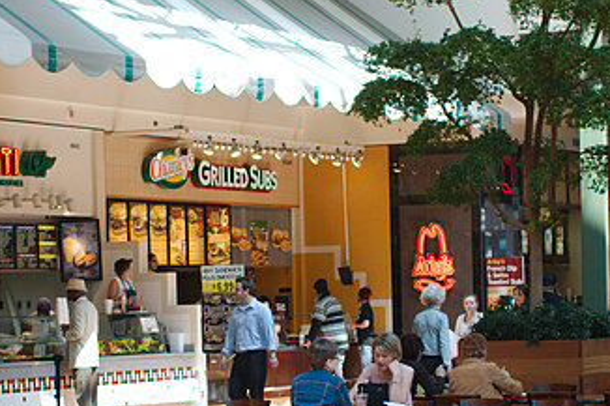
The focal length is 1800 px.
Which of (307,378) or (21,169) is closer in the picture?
(307,378)

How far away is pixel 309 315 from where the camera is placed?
940 inches

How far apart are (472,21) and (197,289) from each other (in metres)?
5.02

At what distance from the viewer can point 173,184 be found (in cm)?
2112

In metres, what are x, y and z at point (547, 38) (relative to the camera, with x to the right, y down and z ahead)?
(2.01, -1.36, 15.11)

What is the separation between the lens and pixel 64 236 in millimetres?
19127

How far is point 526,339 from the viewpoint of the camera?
15.4 meters

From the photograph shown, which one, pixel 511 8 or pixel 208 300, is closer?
pixel 511 8

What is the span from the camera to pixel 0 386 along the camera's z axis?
1602 cm

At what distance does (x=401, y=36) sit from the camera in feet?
75.4

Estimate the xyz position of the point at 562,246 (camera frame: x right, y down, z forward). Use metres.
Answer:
(3.77, 0.63, 26.52)

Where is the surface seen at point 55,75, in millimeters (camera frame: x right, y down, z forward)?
(-2604, -1324, 18841)

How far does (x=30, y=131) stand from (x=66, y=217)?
43.1 inches

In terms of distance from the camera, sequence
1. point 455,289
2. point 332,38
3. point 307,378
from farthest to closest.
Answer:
point 455,289
point 332,38
point 307,378

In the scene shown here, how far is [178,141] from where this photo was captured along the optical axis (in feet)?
69.0

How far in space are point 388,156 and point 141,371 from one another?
22.4 feet

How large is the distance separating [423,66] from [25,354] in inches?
178

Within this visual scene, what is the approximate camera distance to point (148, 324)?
18506 millimetres

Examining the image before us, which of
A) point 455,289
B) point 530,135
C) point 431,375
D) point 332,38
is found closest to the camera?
point 431,375

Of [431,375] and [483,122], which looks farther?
[483,122]

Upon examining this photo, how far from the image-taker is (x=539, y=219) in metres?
15.3

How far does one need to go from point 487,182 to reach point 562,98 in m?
0.95

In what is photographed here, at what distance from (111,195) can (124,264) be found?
2.46 metres
